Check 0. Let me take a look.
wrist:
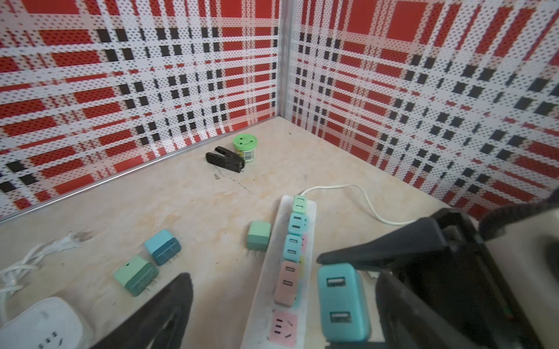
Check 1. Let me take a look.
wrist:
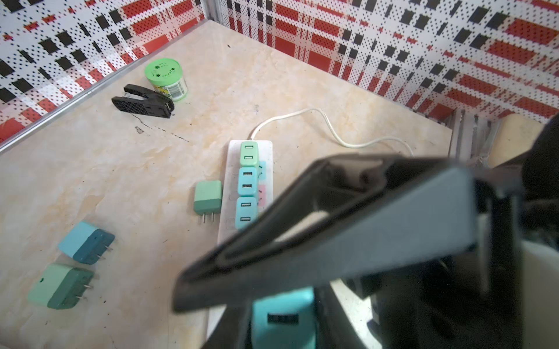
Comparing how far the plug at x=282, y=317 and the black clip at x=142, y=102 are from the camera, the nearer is the plug.
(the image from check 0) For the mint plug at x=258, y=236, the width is 4 centimetres.
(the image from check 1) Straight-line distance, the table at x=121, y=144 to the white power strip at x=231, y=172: 23 centimetres.
